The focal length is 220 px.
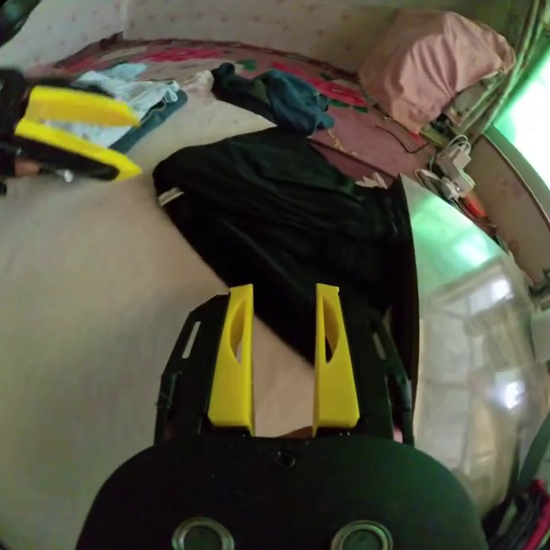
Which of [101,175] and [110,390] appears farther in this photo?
[101,175]

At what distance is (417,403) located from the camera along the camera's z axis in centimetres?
16.5

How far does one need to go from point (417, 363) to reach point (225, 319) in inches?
7.93

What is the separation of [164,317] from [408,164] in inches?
31.27

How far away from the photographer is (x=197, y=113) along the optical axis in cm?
36.9

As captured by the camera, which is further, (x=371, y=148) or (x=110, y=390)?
(x=371, y=148)

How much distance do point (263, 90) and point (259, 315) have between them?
51.6cm

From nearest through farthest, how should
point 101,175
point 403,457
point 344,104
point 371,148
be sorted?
point 403,457, point 101,175, point 371,148, point 344,104

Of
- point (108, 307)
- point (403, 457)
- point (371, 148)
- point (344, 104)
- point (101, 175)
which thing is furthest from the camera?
point (344, 104)

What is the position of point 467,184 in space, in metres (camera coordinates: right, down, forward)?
(0.627, -0.312, 0.534)

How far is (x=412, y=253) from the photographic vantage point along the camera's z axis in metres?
0.253

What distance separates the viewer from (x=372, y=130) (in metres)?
0.679

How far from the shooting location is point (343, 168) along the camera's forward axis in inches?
18.86

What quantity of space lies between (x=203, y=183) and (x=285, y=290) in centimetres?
15.7

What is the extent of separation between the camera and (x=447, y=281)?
0.244 metres

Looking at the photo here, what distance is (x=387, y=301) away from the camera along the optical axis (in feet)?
0.838

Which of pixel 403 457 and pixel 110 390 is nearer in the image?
pixel 403 457

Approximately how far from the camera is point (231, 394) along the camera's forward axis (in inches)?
2.53

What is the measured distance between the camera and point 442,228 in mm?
296

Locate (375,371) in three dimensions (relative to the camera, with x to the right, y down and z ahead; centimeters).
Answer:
(3.6, 3.4, 7.0)

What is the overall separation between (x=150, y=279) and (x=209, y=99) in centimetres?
45.4

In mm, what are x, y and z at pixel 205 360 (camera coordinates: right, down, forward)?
(-26, 31, 76)

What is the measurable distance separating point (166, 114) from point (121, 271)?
30.4 cm
